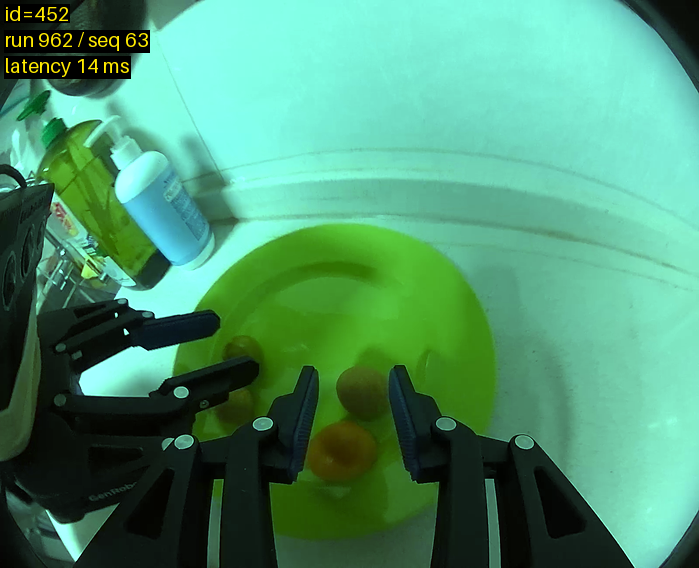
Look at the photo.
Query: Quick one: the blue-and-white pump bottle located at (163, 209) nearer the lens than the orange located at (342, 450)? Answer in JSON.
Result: {"answer": false}
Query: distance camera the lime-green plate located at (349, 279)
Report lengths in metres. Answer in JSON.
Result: {"answer_m": 0.200}
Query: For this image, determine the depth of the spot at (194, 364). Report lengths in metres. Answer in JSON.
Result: {"answer_m": 0.172}
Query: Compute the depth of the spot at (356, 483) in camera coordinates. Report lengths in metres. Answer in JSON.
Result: {"answer_m": 0.119}
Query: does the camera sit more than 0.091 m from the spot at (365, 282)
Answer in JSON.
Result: {"answer": true}
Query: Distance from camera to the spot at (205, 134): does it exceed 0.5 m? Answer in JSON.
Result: {"answer": false}
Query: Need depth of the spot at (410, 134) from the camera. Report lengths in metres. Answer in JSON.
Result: {"answer_m": 0.179}
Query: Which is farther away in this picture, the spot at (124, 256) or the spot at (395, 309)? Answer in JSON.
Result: {"answer": "spot at (124, 256)"}
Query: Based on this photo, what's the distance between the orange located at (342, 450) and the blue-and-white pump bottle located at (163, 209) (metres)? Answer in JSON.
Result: {"answer_m": 0.236}
